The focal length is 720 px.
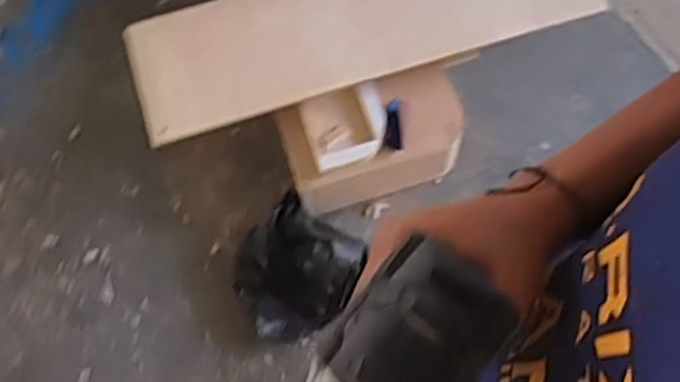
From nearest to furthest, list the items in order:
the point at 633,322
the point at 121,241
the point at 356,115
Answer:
the point at 633,322 → the point at 356,115 → the point at 121,241

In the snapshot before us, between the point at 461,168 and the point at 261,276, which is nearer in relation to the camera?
the point at 261,276

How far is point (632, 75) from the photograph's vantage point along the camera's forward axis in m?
1.59

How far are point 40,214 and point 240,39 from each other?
0.56 metres

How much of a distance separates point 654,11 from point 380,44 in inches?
27.18

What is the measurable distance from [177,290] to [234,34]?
527 mm

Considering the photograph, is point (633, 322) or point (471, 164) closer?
point (633, 322)

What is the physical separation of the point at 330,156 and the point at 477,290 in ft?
3.56

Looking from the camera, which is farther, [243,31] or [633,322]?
[243,31]

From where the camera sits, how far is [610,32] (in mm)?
1586

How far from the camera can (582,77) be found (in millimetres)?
1565

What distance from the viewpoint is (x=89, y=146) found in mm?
1595

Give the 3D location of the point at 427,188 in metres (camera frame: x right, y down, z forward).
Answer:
(0.186, -0.005, 1.520)

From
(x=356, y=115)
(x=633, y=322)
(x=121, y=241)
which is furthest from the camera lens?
(x=121, y=241)

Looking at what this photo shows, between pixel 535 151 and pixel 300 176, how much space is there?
21.38 inches

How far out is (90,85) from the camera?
1618mm

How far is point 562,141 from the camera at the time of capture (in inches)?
62.63

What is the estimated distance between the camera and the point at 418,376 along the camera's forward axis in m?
0.29

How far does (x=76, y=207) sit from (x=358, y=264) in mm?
626

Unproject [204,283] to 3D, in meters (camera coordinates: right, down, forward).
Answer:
(-0.274, 0.186, 1.473)

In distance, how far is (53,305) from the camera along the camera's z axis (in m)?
1.47

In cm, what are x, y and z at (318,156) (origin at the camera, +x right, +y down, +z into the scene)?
(-4.0, -6.6, 137.4)

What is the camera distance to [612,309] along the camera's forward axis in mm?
298
